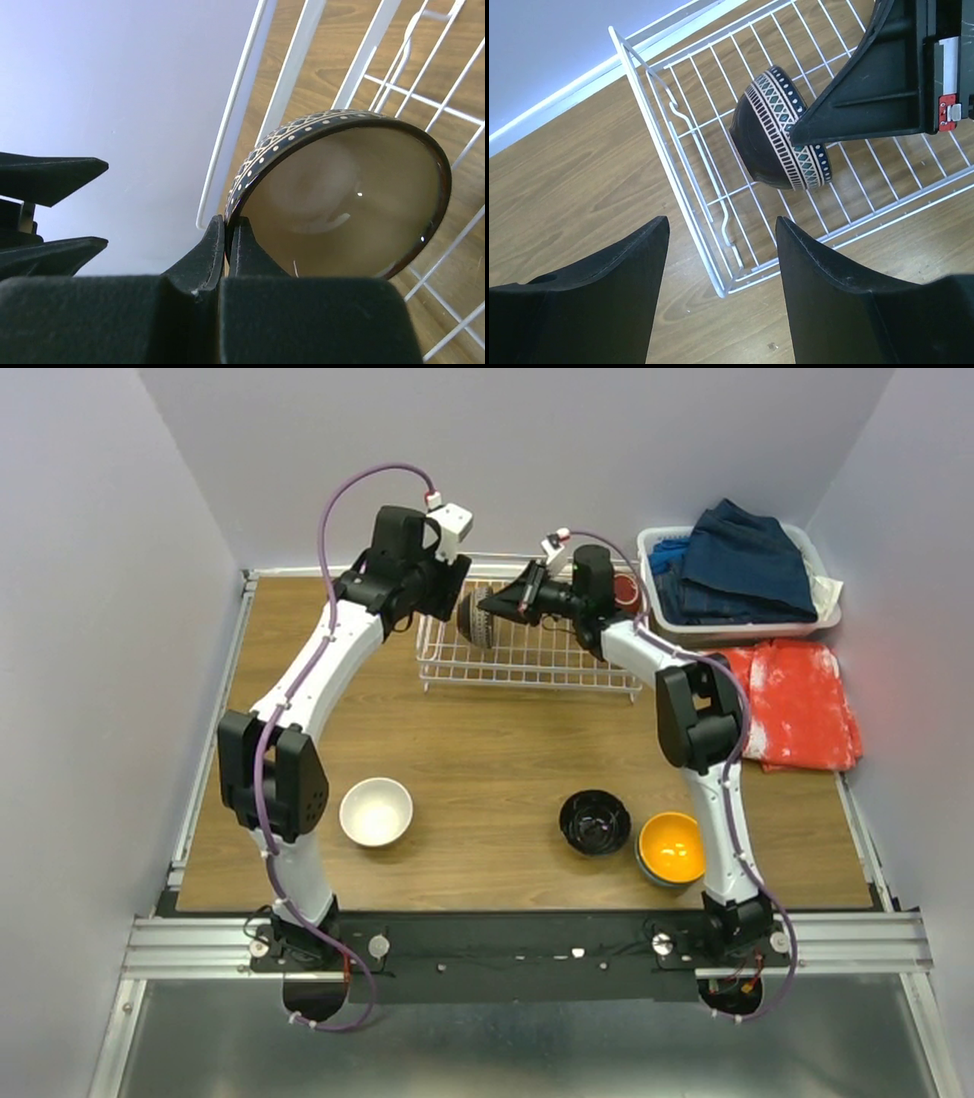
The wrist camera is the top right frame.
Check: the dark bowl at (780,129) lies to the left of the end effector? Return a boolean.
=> False
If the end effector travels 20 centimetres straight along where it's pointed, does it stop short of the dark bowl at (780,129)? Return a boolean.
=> False
